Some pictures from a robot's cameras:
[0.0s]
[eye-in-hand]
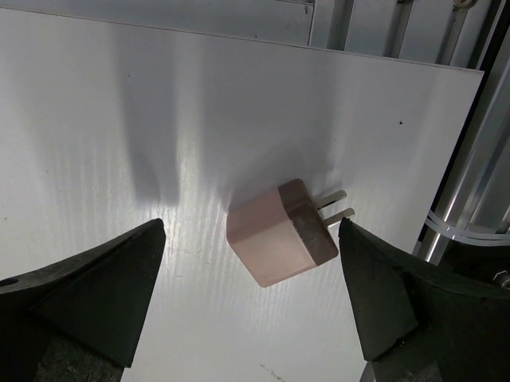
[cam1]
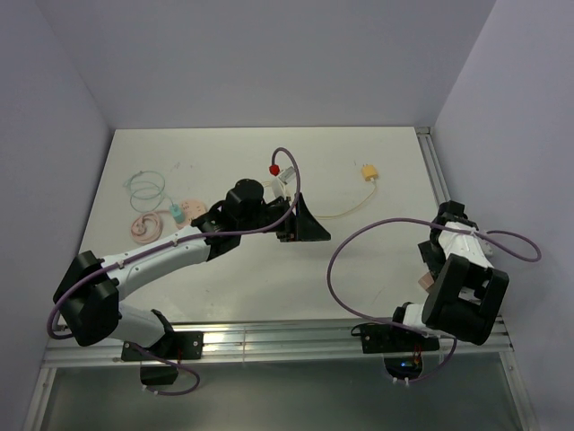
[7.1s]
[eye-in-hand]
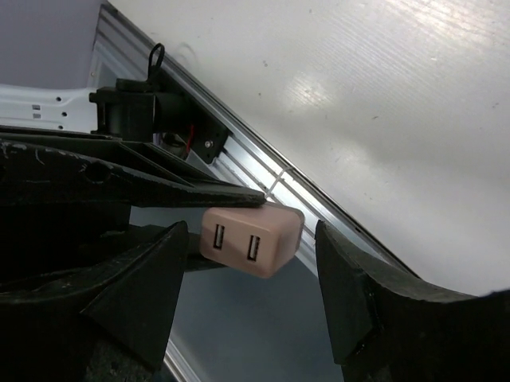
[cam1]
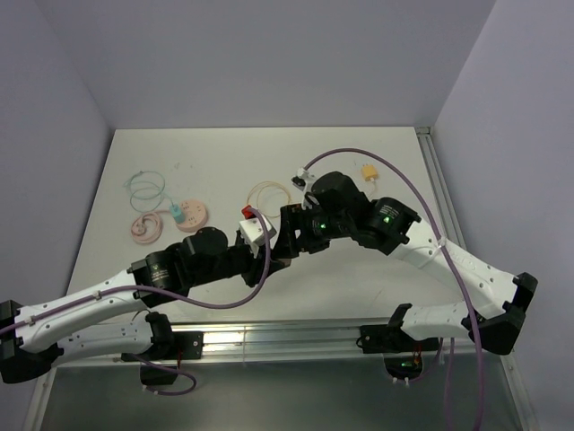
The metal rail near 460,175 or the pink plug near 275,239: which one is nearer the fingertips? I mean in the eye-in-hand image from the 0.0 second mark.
pink plug
